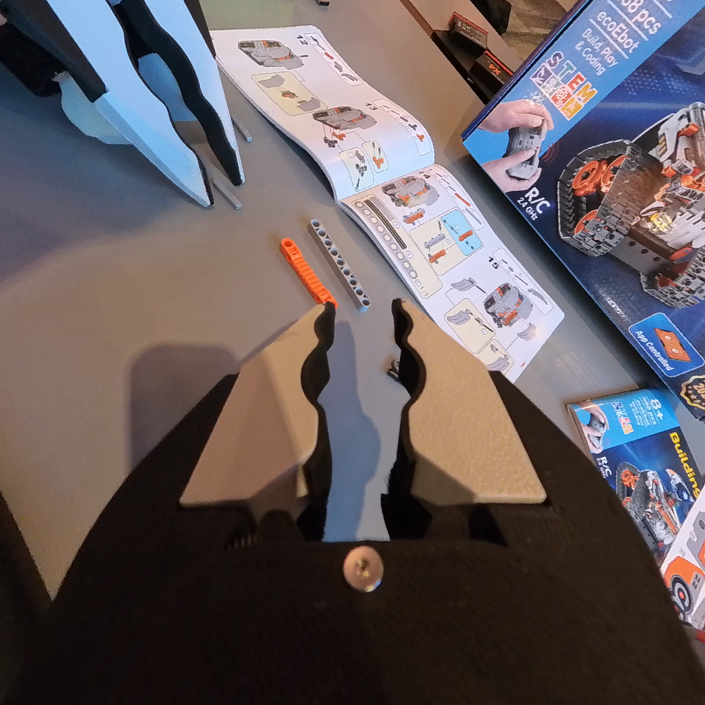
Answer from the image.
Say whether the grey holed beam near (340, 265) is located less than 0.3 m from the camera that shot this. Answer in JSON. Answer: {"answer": true}
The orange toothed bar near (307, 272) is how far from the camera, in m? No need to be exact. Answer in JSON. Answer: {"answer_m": 0.21}
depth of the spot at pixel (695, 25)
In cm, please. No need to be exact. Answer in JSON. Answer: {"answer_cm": 20}
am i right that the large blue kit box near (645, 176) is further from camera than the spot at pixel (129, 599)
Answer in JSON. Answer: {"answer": true}
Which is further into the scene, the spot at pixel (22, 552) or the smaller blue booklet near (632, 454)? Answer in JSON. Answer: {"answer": "smaller blue booklet near (632, 454)"}
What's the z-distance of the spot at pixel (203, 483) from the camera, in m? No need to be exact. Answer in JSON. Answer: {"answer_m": 0.07}
